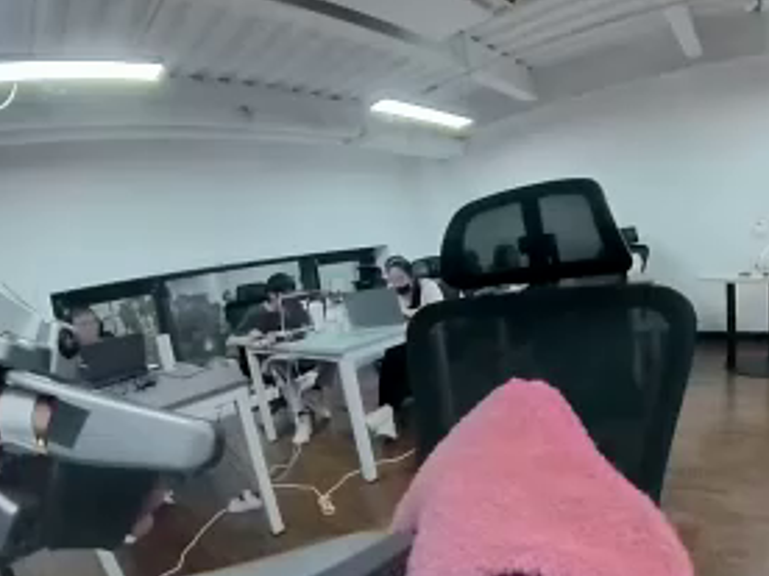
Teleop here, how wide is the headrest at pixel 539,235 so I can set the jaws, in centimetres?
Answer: Roughly 16.8cm.
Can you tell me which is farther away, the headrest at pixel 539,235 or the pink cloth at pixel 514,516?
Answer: The farther one is the headrest.
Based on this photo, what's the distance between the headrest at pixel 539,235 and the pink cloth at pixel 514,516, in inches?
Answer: Best guess: 25.8in.
